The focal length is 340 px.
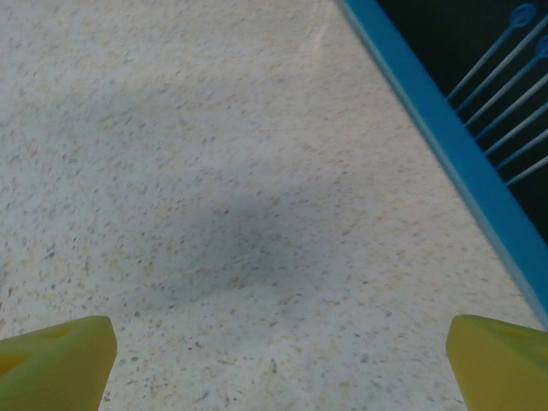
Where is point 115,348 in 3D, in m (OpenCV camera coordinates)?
(-0.046, 0.040, 0.096)

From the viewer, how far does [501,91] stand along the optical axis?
11.98 inches

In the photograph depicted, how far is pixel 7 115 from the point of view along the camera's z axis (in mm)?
242

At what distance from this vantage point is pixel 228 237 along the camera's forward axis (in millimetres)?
232

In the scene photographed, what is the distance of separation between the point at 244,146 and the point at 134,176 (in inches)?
3.41

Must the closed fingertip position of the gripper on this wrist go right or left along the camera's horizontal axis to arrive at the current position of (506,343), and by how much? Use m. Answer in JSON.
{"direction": "right", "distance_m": 0.049}

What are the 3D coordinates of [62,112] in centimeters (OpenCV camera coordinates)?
(-16.2, -7.3, 25.2)

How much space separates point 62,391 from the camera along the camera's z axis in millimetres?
73

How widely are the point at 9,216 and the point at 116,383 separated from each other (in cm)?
12.5

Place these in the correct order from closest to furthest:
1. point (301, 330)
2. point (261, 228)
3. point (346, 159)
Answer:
point (301, 330) < point (261, 228) < point (346, 159)

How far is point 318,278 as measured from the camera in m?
0.23

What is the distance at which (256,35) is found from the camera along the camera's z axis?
33.6cm

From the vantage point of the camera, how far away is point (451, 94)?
35.2 cm

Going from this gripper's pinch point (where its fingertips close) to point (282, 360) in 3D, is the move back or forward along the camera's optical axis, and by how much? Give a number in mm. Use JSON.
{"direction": "forward", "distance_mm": 109}

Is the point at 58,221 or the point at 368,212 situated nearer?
the point at 58,221

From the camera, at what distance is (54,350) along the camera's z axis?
0.07m

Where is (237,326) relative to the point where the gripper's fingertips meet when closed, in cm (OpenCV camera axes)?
(-2.5, 3.8, 11.3)

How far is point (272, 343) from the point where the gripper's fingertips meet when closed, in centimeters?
12.2

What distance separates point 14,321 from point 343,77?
0.32 metres

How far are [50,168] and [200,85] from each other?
13.6 centimetres

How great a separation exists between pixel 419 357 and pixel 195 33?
333 mm

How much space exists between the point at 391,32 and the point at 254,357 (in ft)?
1.29

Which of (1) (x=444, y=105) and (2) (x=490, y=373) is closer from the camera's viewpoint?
(2) (x=490, y=373)

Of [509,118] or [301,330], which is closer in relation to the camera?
[301,330]

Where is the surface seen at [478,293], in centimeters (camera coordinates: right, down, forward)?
(15.3, 6.3, 25.0)

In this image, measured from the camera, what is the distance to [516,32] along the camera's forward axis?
0.28 metres

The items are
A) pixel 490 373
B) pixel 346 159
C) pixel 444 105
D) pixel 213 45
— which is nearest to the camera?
pixel 490 373
